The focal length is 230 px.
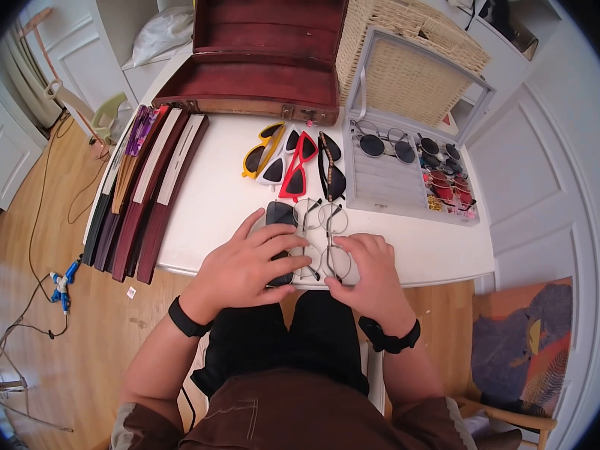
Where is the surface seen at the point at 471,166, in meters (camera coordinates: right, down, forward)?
(0.466, -0.164, 0.485)

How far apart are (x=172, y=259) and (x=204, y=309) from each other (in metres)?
0.10

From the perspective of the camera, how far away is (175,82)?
44.0 cm

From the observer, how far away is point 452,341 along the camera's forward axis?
1.05 m

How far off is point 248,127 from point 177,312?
0.35 metres

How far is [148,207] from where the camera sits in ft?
1.06

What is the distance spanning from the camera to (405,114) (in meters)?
0.48

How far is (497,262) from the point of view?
3.386ft

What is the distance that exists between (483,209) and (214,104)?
652 millimetres

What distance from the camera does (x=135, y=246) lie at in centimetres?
30.1

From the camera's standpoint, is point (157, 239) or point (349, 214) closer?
point (157, 239)

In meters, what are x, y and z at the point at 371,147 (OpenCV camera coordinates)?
(0.142, -0.155, 0.425)

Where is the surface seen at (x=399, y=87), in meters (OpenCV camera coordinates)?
(0.220, -0.305, 0.406)

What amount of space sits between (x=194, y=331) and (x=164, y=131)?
33.8 cm

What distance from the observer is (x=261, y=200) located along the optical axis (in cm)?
36.9

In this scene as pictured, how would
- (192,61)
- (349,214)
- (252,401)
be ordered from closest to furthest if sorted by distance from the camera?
(252,401) → (349,214) → (192,61)

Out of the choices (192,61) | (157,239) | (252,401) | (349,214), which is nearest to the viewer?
(252,401)

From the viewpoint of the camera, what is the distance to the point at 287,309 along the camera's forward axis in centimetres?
59.3

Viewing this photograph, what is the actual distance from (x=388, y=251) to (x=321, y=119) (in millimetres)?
264

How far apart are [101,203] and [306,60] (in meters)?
0.57

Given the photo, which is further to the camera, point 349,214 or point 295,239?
point 349,214

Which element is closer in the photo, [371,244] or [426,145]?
[371,244]

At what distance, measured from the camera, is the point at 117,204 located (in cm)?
29.2
